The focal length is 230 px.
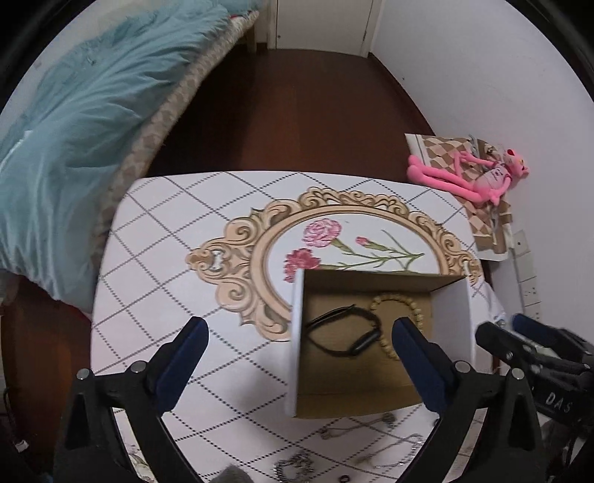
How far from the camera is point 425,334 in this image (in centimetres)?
23.1

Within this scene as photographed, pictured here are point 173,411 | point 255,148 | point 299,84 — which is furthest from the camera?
point 299,84

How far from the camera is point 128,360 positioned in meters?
0.194

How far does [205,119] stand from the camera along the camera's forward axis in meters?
0.972

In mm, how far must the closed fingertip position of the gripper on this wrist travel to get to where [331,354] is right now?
119

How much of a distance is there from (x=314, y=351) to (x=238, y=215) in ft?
0.597

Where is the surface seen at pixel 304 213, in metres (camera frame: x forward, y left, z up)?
(0.282, -0.008, 0.048)

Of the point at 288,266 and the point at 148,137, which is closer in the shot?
the point at 288,266

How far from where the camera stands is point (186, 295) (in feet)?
0.764

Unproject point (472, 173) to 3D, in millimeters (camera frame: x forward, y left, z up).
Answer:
(651, -667, 305)

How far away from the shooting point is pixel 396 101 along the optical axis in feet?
3.914

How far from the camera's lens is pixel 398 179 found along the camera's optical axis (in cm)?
91.0

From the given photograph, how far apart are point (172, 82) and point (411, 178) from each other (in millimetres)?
718

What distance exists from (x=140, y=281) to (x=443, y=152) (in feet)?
3.126

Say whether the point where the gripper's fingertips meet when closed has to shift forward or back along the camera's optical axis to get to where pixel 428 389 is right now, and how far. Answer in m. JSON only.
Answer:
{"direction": "back", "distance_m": 0.064}

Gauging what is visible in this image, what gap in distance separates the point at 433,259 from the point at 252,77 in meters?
1.568

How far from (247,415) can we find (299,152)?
3.070 ft

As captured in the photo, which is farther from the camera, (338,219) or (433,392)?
(338,219)

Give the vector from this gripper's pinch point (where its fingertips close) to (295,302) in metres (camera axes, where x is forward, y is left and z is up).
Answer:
(0.040, 0.002, -0.003)

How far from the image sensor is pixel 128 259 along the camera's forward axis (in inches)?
9.45

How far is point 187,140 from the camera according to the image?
90.3cm

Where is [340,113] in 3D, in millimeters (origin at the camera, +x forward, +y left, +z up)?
(1055, -229, 751)

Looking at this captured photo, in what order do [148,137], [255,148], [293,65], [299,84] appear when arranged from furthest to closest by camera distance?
[293,65]
[299,84]
[255,148]
[148,137]

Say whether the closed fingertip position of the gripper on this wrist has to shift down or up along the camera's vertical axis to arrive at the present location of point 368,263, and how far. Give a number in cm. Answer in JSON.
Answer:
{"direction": "up", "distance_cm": 2.2}

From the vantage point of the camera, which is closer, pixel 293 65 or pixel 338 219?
pixel 338 219

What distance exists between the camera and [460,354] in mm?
175

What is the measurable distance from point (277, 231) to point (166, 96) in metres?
0.446
